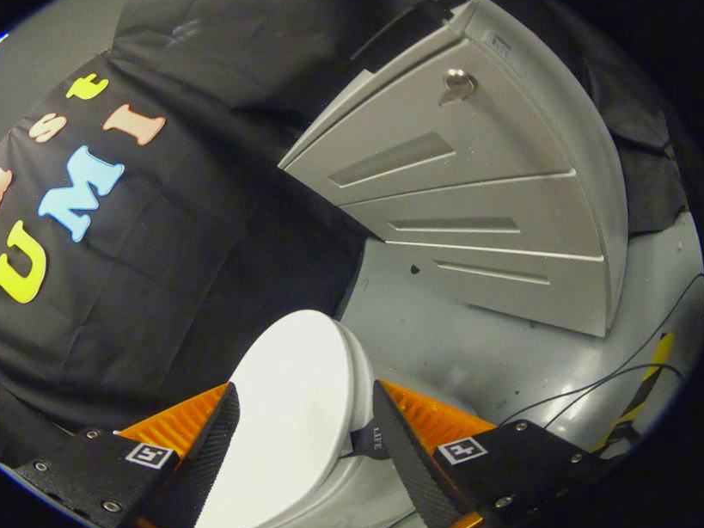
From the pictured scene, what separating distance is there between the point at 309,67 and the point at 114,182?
0.867 metres

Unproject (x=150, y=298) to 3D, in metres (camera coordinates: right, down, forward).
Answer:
(-0.714, 0.145, 0.818)

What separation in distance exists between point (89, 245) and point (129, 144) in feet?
1.644

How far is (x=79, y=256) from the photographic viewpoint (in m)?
0.668

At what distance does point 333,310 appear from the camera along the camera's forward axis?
4.102ft

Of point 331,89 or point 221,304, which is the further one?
point 221,304

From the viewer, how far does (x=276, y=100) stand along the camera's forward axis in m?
0.813

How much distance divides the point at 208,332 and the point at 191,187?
2.143ft

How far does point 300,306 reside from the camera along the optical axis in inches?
45.52

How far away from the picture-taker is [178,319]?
2.849ft

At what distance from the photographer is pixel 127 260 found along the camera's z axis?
0.780 meters

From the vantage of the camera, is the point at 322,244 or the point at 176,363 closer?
the point at 176,363

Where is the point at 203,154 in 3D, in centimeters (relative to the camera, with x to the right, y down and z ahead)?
(-58.6, -52.4, 95.3)

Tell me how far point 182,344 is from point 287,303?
18.32 inches

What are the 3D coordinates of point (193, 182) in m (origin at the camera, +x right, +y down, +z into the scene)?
(-0.603, -0.373, 0.932)

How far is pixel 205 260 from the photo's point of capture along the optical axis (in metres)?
0.947

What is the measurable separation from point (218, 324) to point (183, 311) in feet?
0.483

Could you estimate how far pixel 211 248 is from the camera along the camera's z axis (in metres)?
0.964

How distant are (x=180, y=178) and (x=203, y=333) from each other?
0.700 metres

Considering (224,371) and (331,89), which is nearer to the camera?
(331,89)

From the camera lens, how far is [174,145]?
885mm
